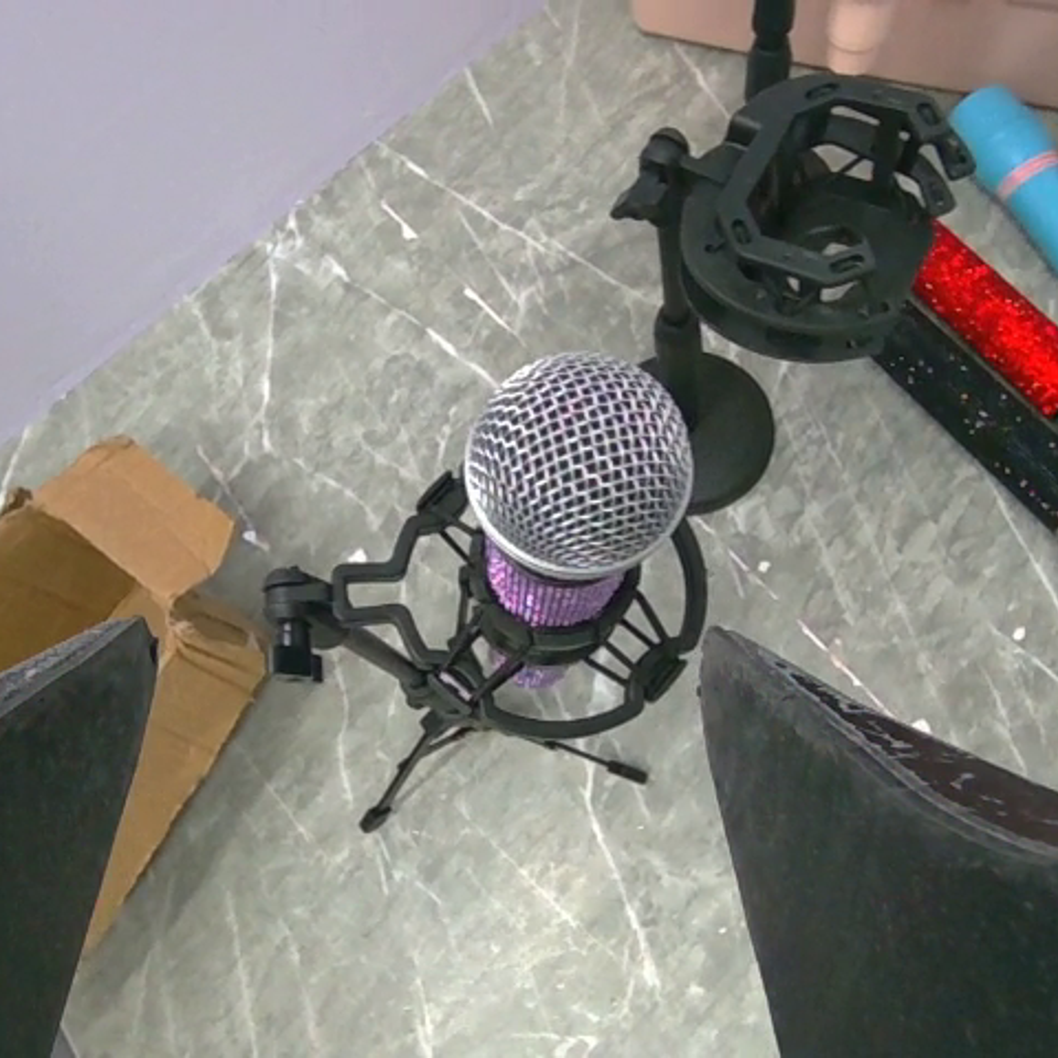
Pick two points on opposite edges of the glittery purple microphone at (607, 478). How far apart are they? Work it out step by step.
Actual span ≈ 4.9 cm
Opposite edges: (475, 514), (690, 456)
Apparent span = √((690 − 475)² + (514 − 456)²) = 223 px
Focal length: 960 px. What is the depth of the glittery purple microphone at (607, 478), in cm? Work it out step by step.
Depth = focal length × actual span / apparent span = 960 × 4.9 / 223 = 21.1 cm
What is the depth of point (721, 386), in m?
0.599
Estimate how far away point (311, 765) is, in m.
0.601
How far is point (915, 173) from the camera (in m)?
0.350
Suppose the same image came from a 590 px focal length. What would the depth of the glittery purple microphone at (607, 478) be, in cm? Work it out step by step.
Depth = focal length × actual span / apparent span = 590 × 4.9 / 223 = 13.0 cm
